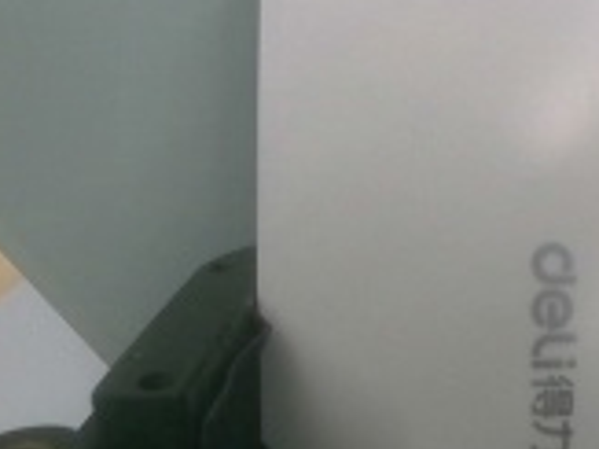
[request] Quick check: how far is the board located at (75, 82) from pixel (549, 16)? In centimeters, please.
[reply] The board located at (75, 82) and pixel (549, 16) are 6.3 centimeters apart.
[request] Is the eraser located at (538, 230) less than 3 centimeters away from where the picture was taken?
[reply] nope
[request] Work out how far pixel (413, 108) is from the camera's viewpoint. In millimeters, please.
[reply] Pixel (413, 108) has a depth from the camera of 82 millimeters.
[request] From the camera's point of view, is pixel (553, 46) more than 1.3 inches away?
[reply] yep
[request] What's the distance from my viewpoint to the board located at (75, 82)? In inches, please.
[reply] The camera sees the board located at (75, 82) at a depth of 4.4 inches.
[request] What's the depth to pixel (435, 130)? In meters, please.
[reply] Seen from the camera, pixel (435, 130) lies at a depth of 0.081 meters.
